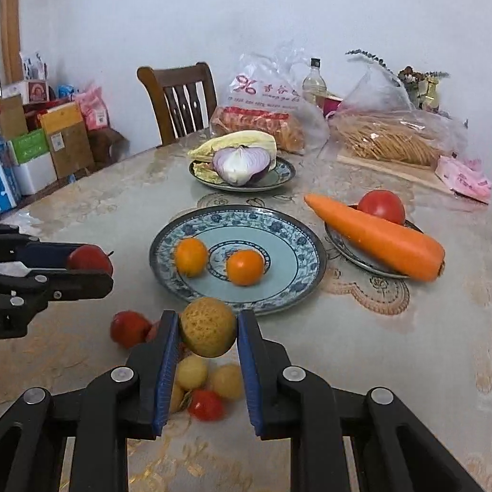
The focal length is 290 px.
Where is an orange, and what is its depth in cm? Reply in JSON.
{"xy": [245, 266], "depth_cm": 25.3}
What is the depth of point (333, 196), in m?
0.431
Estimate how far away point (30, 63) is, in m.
1.418
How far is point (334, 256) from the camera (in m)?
0.309
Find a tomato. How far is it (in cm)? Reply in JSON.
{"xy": [382, 204], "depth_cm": 30.1}
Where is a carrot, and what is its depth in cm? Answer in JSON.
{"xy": [408, 251], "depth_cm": 23.2}
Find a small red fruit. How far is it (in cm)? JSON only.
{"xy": [128, 328], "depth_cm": 20.1}
